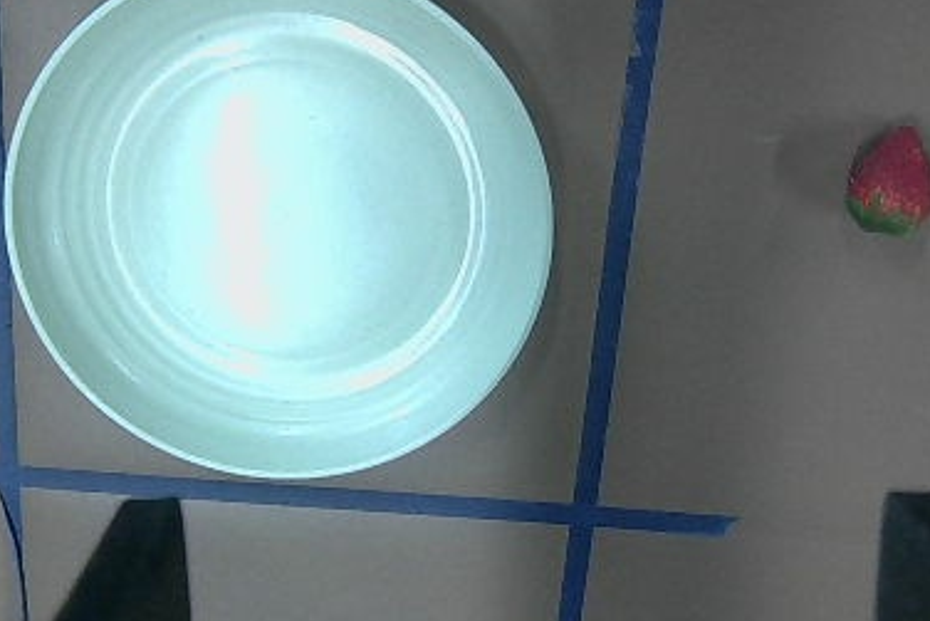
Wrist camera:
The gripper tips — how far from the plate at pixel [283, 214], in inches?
11.3
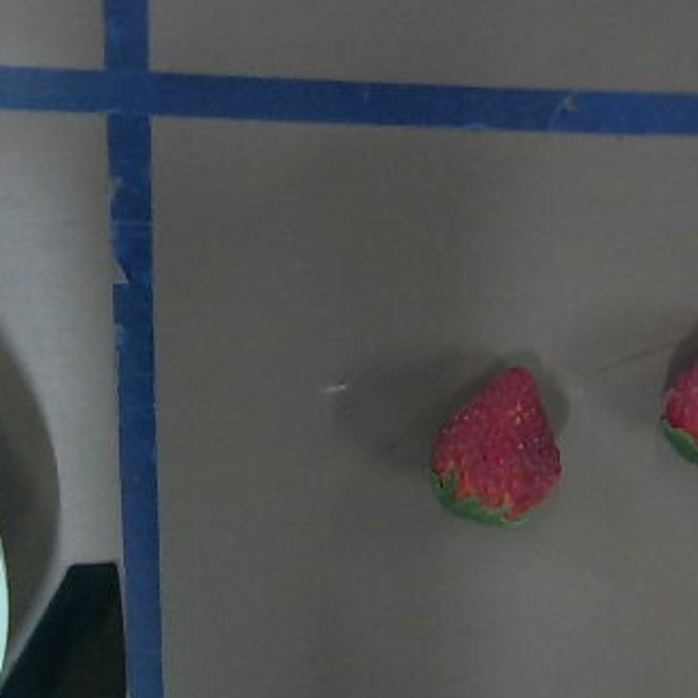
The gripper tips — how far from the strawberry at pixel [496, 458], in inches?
3.2
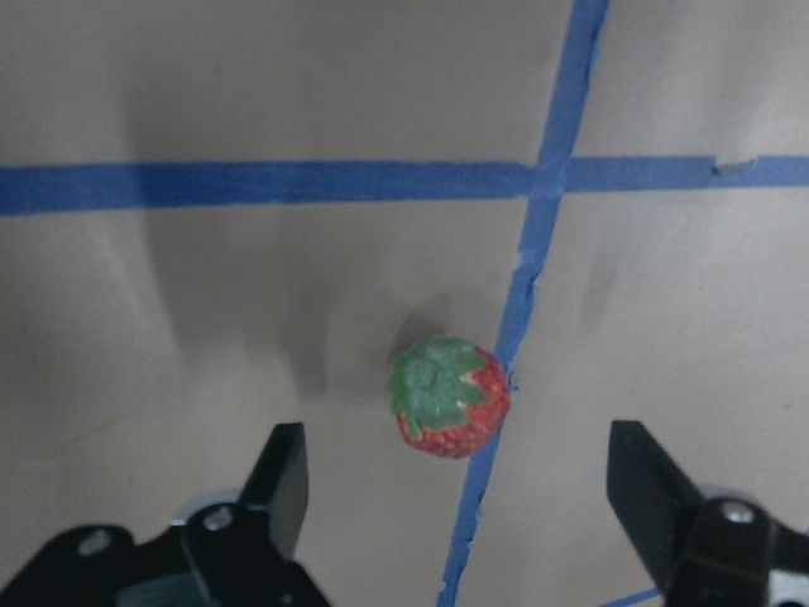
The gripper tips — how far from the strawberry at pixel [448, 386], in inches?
0.9
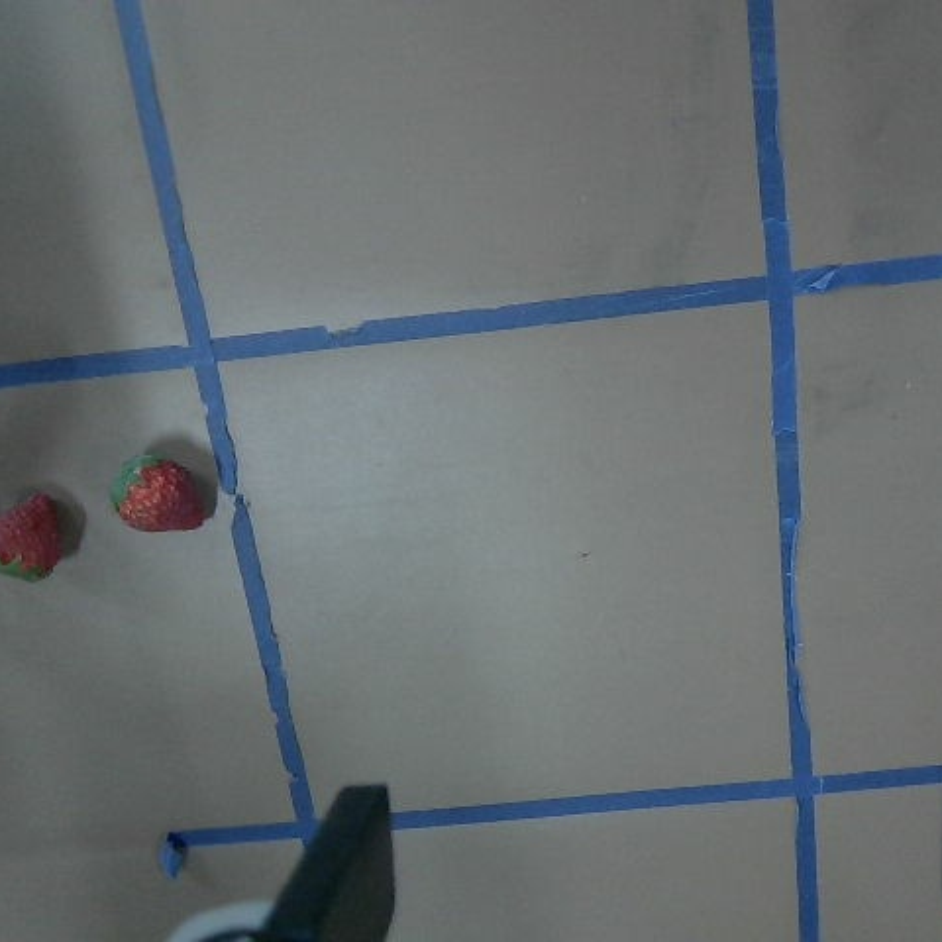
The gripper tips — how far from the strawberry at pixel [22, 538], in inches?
13.2
